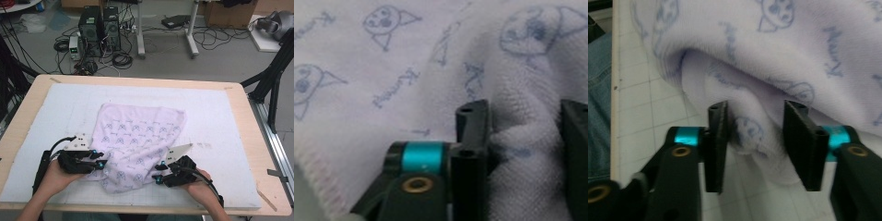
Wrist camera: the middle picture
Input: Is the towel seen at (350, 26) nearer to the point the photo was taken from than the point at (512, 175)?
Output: Nope.
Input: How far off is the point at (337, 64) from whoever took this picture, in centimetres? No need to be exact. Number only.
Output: 18
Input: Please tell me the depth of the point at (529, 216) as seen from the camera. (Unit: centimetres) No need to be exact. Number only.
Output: 9
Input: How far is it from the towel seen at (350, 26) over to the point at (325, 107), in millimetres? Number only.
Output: 52
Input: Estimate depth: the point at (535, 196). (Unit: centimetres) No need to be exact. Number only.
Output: 9
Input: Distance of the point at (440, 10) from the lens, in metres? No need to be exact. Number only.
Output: 0.19
